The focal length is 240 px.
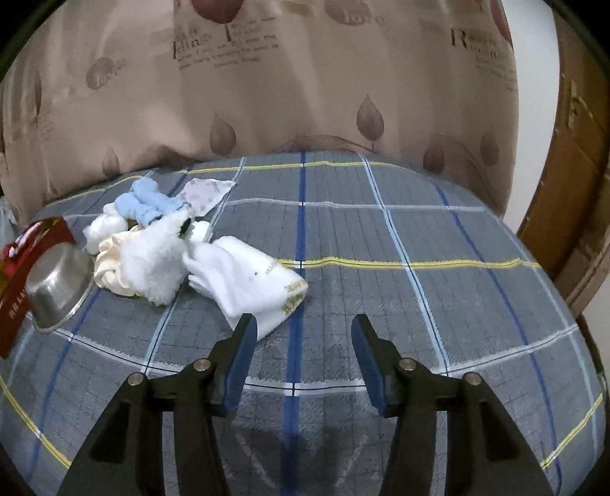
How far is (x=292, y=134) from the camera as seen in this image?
0.375 m

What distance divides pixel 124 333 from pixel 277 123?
1.243ft

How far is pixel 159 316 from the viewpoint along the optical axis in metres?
0.159

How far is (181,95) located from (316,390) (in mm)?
464

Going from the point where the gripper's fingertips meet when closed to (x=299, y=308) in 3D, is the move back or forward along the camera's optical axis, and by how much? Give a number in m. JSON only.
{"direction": "forward", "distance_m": 0.042}

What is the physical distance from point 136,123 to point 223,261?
1.400ft

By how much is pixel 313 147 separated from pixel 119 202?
12.92 inches

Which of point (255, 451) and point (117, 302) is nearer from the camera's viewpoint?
point (255, 451)

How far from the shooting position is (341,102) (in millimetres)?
341

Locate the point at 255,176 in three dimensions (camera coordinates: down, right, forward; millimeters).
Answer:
(-129, -75, 344)

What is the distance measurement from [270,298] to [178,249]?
0.076m

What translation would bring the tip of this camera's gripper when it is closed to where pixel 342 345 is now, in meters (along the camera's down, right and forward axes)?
(0.021, 0.025, 0.018)

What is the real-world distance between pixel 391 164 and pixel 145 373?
426mm

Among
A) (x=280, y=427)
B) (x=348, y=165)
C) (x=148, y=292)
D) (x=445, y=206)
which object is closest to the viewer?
(x=280, y=427)

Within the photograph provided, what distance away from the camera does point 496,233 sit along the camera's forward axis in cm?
24.5

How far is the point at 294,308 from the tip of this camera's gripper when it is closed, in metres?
0.038

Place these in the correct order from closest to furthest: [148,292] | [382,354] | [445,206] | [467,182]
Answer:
[382,354] < [148,292] < [445,206] < [467,182]

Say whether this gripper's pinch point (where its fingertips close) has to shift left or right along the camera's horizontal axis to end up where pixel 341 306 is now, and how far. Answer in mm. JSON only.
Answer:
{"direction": "right", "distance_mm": 27}

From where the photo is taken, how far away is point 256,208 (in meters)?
0.276

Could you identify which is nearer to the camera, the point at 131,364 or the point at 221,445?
the point at 221,445

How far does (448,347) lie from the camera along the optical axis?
140 mm

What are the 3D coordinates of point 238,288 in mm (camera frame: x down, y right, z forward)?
(18, -40, 138)

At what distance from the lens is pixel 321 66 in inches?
11.20

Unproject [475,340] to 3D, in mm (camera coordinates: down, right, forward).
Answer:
(64, 135, 140)

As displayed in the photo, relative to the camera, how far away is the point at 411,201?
0.292 metres

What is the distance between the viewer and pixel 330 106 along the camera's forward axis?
34.1cm
